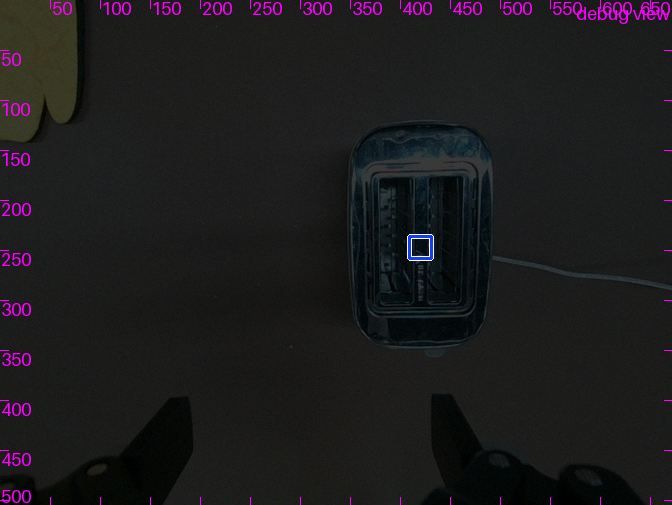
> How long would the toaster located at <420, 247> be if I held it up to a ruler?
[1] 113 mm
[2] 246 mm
[2] 246 mm
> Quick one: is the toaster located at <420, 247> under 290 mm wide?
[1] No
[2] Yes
[2] Yes
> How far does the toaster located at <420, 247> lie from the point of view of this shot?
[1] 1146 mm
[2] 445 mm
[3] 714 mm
[2] 445 mm
